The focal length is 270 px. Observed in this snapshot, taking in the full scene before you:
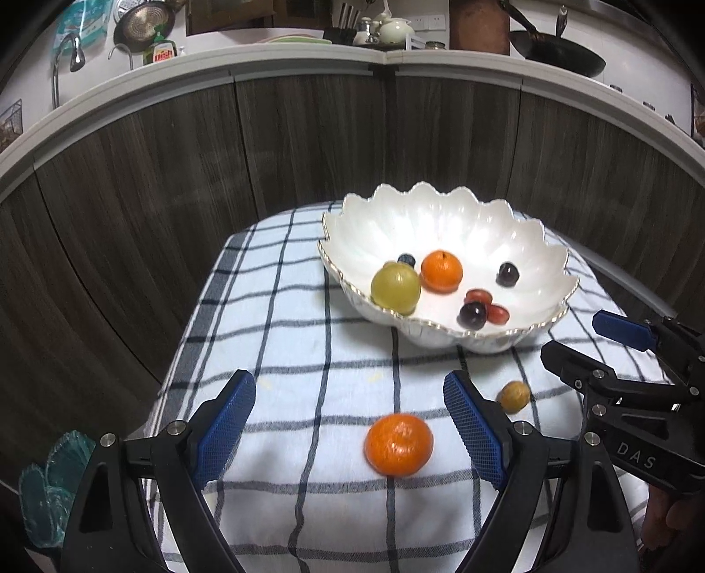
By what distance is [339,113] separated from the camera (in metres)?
0.552

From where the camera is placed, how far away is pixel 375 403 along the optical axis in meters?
0.201

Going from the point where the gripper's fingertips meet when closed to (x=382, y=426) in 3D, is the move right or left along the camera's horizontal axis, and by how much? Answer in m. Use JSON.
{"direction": "right", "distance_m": 0.021}

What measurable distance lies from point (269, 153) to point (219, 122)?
0.437 ft

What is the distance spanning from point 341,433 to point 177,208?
0.466 metres

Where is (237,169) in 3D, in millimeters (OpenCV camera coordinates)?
(-222, -258, 457)

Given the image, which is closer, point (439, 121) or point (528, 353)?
point (528, 353)

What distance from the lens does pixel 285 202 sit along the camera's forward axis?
58.3cm

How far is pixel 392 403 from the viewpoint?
0.654 ft

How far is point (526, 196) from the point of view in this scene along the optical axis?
0.508 metres

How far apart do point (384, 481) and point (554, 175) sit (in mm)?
649

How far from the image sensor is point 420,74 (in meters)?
0.497

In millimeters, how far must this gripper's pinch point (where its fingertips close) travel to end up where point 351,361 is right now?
102

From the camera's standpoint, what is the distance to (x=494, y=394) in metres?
0.196

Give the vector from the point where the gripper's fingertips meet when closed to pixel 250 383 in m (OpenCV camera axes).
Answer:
(-0.042, 0.000, -0.025)

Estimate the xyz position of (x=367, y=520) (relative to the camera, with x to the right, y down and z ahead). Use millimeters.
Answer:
(11, 140, 131)

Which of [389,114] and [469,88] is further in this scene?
[389,114]

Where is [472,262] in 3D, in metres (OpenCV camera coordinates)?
(0.159, -0.050, 0.324)

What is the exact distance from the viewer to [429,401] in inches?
7.84

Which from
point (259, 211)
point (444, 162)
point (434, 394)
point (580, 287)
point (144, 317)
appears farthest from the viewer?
point (444, 162)

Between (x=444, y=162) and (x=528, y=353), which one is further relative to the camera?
(x=444, y=162)

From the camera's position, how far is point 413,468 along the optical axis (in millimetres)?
141

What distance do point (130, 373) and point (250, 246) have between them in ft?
1.435

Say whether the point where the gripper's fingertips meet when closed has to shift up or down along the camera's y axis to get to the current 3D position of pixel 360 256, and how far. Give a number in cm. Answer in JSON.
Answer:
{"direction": "up", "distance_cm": 8.6}

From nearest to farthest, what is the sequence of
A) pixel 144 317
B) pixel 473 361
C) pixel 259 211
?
pixel 473 361, pixel 144 317, pixel 259 211

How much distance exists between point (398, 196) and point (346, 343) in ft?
0.757

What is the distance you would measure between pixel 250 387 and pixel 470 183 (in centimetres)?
69.5
